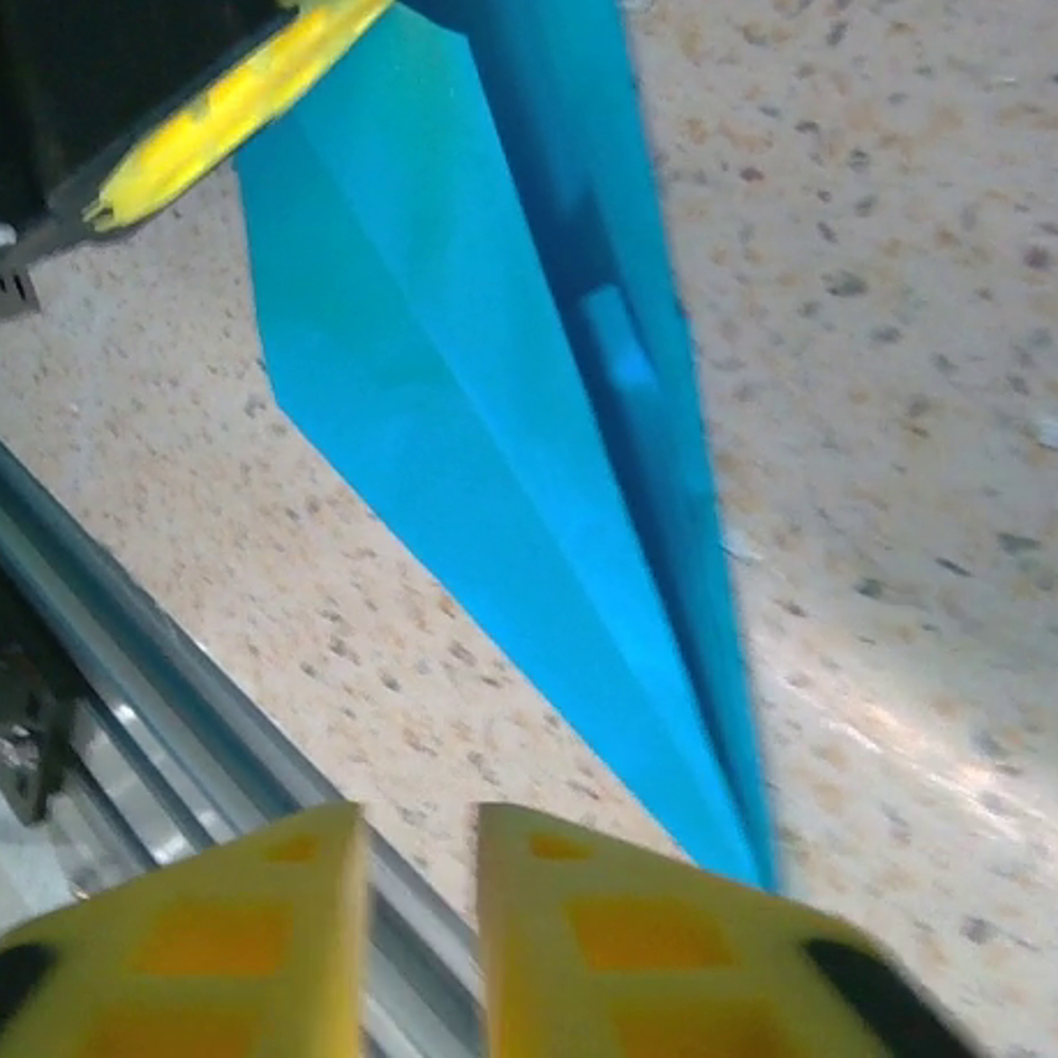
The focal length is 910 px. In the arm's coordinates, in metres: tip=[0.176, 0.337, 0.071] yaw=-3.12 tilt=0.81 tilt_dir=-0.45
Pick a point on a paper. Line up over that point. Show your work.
Paper: pixel (497, 412)
Where the gripper would land: (700, 700)
Error right in the picture ≈ -0.038 m
Error up in the picture ≈ 0.044 m
Picture right, in the arm's axes = (cos(yaw), sin(yaw)) = (cos(-3.12), sin(-3.12)) = (-1.000, -0.022)
Picture up, in the arm's axes = (-sin(yaw), cos(yaw)) = (0.022, -1.000)
Move = error right · picture right + error up · picture up = -0.038 · (-1.000, -0.022) + 0.044 · (0.022, -1.000) = (0.039, -0.043) m
New position = tip + move = (0.176, 0.337) + (0.039, -0.043) = (0.215, 0.294) m
Distance to move = √(0.039² + (-0.043)²) = 0.058 m
Already lined up (within 0.02 m)? 0.058 ≥ 0.02, so no
